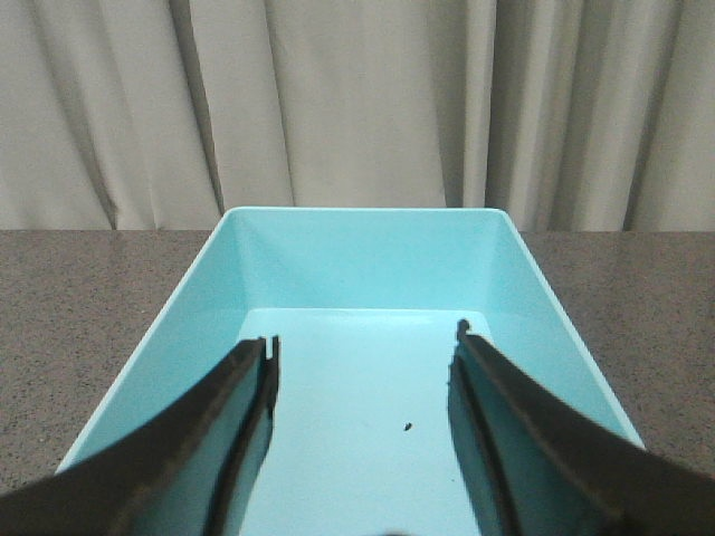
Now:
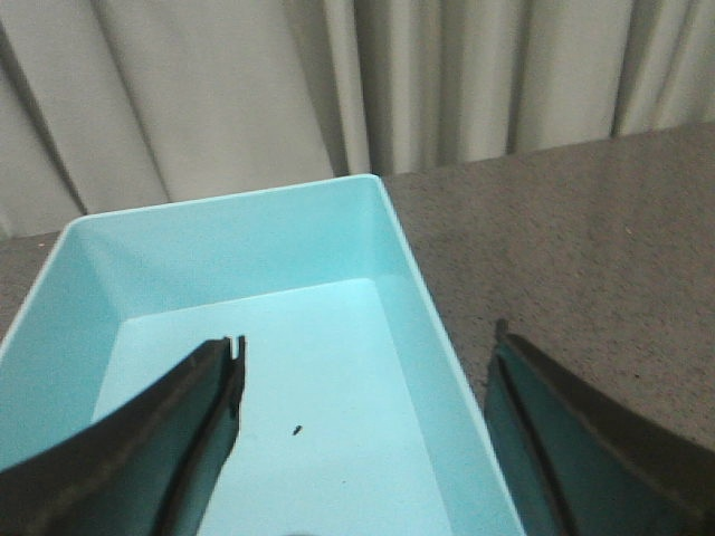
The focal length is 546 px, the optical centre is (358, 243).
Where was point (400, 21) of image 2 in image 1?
[539, 89]
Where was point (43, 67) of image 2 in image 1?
[224, 85]
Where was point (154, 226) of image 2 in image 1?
[298, 225]
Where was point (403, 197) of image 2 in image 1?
hidden
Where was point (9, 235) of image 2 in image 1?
[157, 226]
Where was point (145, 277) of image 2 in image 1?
[278, 272]
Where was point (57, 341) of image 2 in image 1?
[208, 302]
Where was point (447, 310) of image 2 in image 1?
hidden
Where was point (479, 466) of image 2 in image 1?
hidden
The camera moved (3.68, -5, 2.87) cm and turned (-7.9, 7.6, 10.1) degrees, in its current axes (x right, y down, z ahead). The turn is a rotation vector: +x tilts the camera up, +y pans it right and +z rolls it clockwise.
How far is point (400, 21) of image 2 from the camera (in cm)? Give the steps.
Same point in image 1: (539, 89)
Lens distortion: small
Without the rotation = (539, 89) rotated by (7.9, -7.6, -10.1) degrees = (432, -14)
Parallax in y = -14 - 21 = -35 px
Pixels from centre = -14 - 243 = -257 px
Depth = (focal length · move down - pixels from centre · move ahead) / parallax = (546 · (-5) - (-257) · 2.87) / (-35) = (-2730 - (-737.59)) / (-35) = -1992.41 / (-35) = 56.9 cm
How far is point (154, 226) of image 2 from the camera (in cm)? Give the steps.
Same point in image 1: (298, 225)
Lens distortion: small
Without the rotation = (298, 225) rotated by (7.9, -7.6, -10.1) degrees = (213, 166)
Parallax in y = 166 - 226 = -60 px
Pixels from centre = 166 - 243 = -77 px
Depth = (focal length · move down - pixels from centre · move ahead) / parallax = (546 · (-5) - (-77) · 2.87) / (-60) = (-2730 - (-220.99)) / (-60) = -2509.01 / (-60) = 41.8 cm
